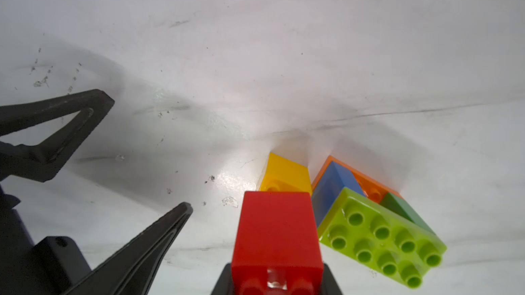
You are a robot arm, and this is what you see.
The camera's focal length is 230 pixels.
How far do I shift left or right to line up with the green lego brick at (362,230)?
Looks like 4.6 centimeters right.
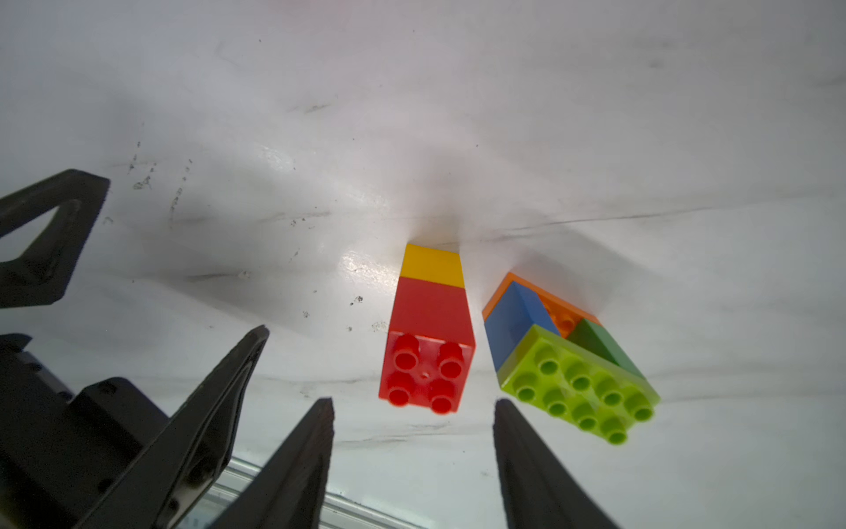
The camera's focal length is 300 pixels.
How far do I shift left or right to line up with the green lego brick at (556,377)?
Looks like 6.1 centimeters right.
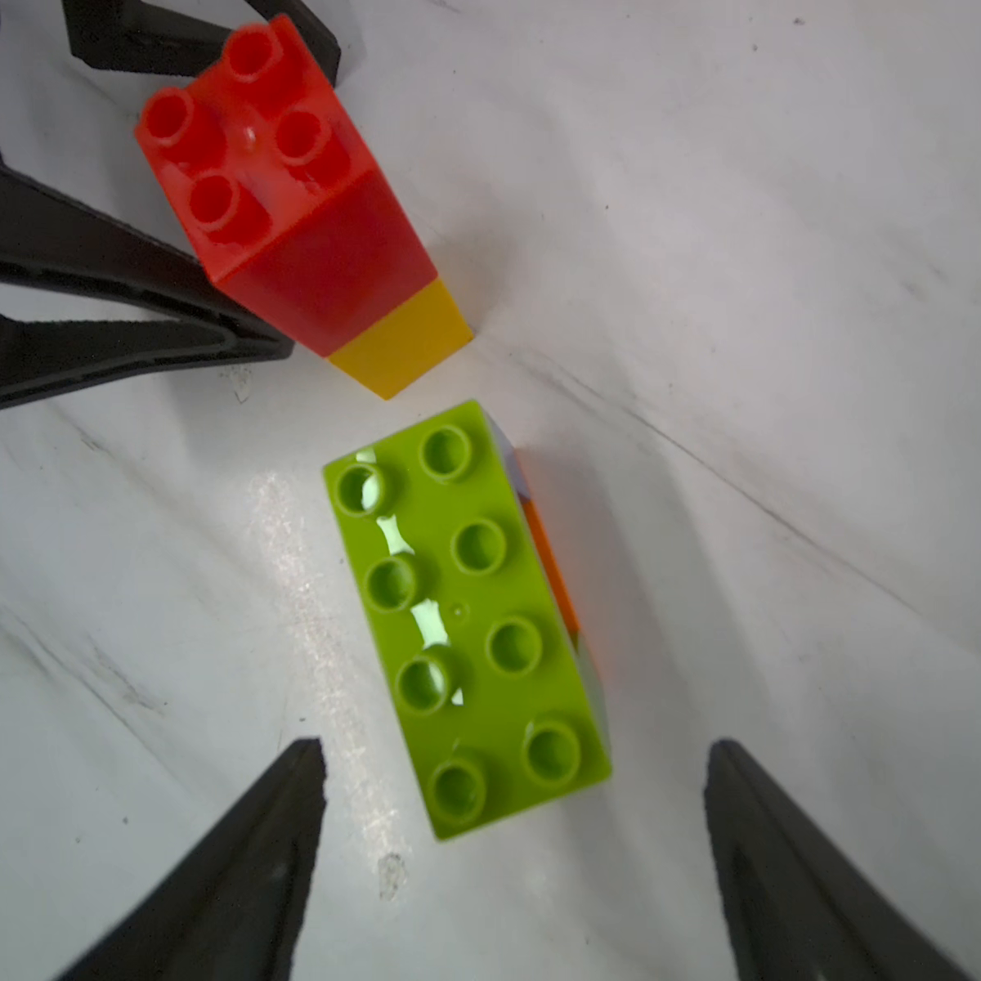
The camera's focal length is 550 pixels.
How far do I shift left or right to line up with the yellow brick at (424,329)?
Looks like 2.3 centimeters left.
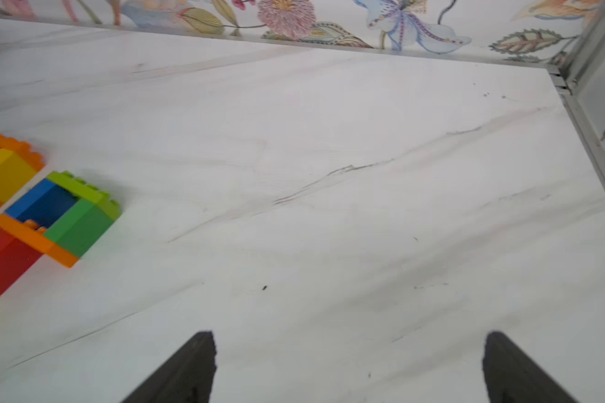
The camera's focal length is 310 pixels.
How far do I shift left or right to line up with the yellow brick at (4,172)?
Looks like 33.7 centimeters left.
